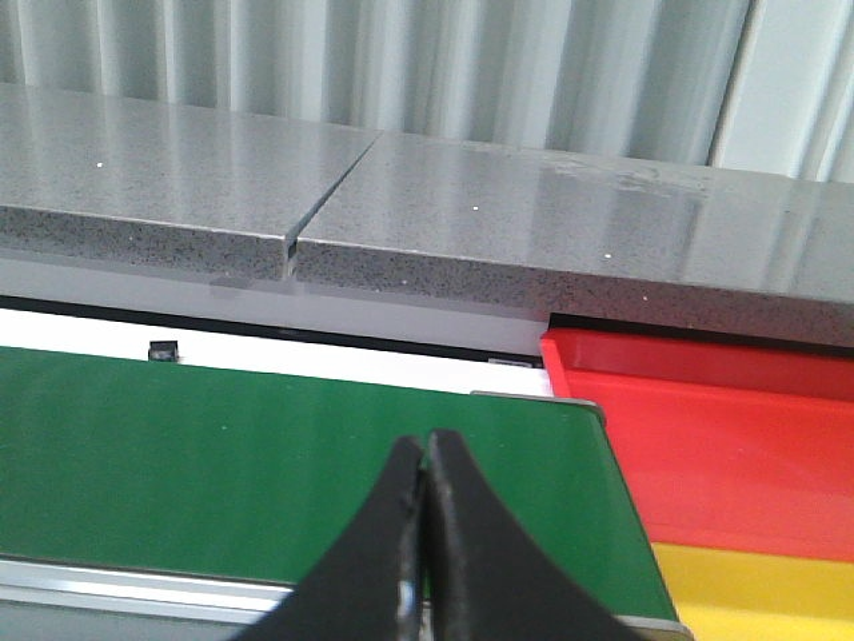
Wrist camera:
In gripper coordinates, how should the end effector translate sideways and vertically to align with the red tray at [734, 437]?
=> 22.7 cm right, then 19.4 cm down
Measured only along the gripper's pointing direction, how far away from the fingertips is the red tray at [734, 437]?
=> 33.1 cm
